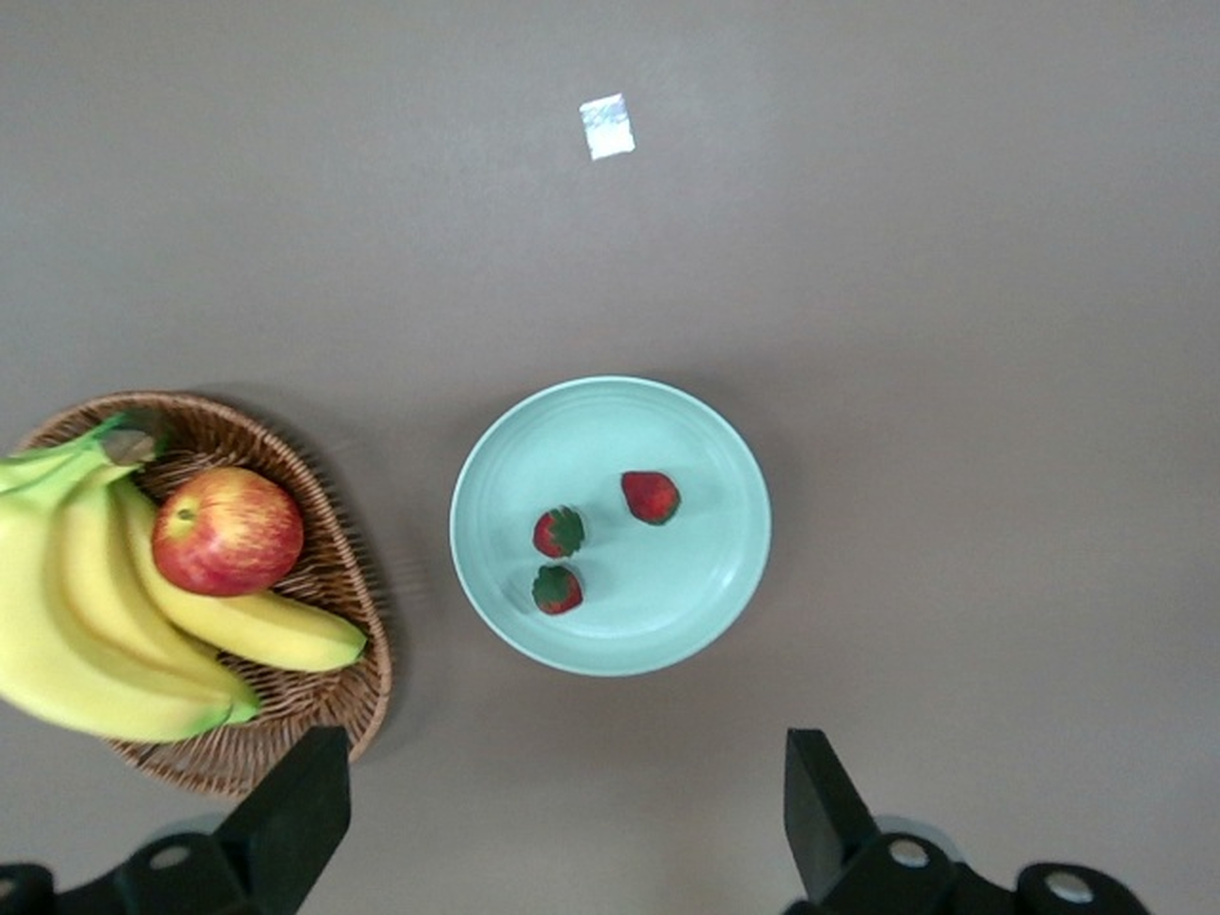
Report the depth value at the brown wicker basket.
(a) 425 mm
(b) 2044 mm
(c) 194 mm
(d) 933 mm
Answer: a
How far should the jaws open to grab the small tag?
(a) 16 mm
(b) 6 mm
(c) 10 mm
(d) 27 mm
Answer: d
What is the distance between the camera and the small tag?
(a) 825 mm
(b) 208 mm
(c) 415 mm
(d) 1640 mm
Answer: c
